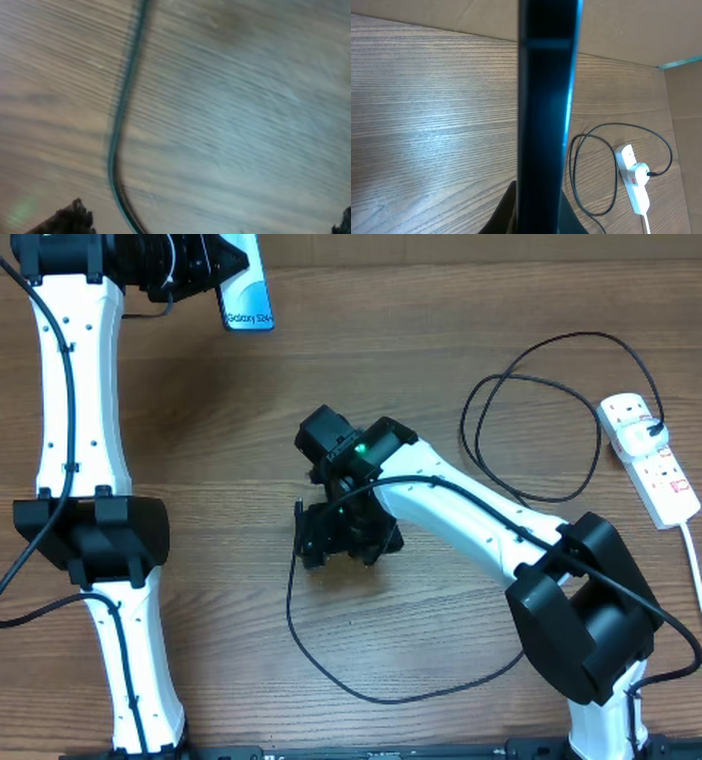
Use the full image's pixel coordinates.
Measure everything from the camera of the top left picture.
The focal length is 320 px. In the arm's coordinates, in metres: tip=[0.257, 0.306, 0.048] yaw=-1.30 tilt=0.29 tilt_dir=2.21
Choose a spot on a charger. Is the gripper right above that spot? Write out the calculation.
Charger: at (124, 96)
Where the gripper would land: (255, 124)
Offset right in the picture: about -0.065 m
Offset up in the picture: about 0.004 m
Picture right, in the arm's axes = (cos(yaw), sin(yaw)) = (cos(-1.30), sin(-1.30)) = (0.267, -0.964)
Picture up, in the arm's axes = (-sin(yaw), cos(yaw)) = (0.964, 0.267)
Move = offset right * picture right + offset up * picture up = -0.065 * (0.267, -0.964) + 0.004 * (0.964, 0.267) = (-0.013, 0.064) m
Goal = tip + move = (0.257, 0.306) + (-0.013, 0.064) = (0.244, 0.370) m
Length of the move = sqrt((-0.013)^2 + 0.064^2) = 0.065 m
Lined up (within 0.02 m)? 0.065 >= 0.02, so no
